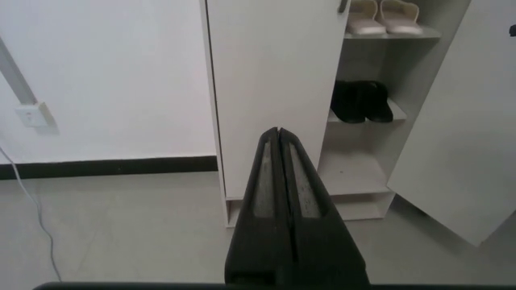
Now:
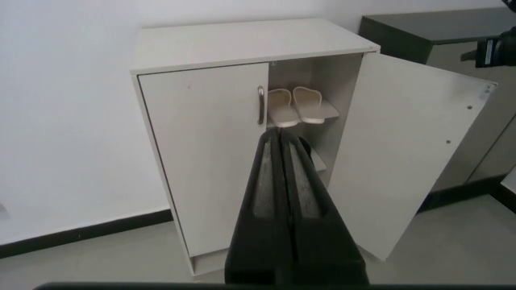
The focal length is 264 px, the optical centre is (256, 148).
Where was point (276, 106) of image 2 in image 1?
[356, 19]
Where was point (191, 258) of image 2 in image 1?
[227, 203]
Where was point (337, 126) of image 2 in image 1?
[434, 55]
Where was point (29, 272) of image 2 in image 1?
[68, 195]
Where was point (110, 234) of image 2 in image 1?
[148, 173]
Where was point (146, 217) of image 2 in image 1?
[186, 161]
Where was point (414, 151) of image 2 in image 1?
out of view
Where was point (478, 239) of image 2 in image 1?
out of view
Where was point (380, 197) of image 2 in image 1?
[490, 149]
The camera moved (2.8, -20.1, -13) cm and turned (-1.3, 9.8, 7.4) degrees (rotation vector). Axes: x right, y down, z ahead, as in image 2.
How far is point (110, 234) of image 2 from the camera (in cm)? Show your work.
Same point in image 1: (148, 173)
Lens distortion: small
Without the rotation = (148, 173) rotated by (1.3, -9.8, -7.4) degrees = (96, 187)
Disparity in y = 187 − 234 = -47 px
Pixels from centre = 187 − 148 = 39 px
Depth = (focal length × move down − pixels from centre × move ahead) / disparity = (264 × (-20.1) − 39 × (-13)) / (-47) = (-5306.4 − (-507)) / (-47) = -4799.4 / (-47) = 102.1 cm
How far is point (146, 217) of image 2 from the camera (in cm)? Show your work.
Same point in image 1: (186, 161)
Lens distortion: small
Without the rotation = (186, 161) rotated by (1.3, -9.8, -7.4) degrees = (137, 168)
Disparity in y = 168 − 217 = -49 px
Pixels from centre = 168 − 148 = 20 px
Depth = (focal length × move down − pixels from centre × move ahead) / disparity = (264 × (-20.1) − 20 × (-13)) / (-49) = (-5306.4 − (-260)) / (-49) = -5046.4 / (-49) = 103.0 cm
